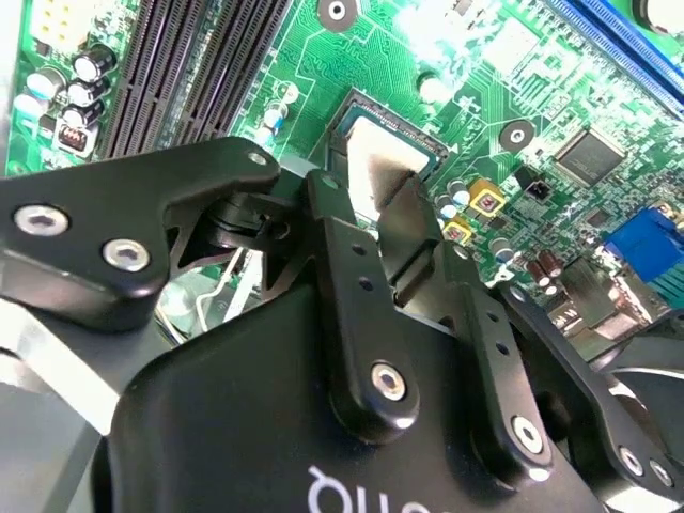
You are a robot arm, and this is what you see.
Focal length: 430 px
<question>Estimate the distance from the camera to point (x=646, y=265). [cm]</question>
<answer>16.1 cm</answer>
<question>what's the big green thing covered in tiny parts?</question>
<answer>it's a computer circuit board, like a motherboard.</answer>
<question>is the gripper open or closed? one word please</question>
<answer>open</answer>
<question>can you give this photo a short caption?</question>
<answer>a black robot gripper reaches toward a square metal-topped chip on a green motherboard.</answer>
<question>Please tell me the depth of the socket at pixel (x=374, y=106) as seen from the camera. [cm]</question>
<answer>14.3 cm</answer>
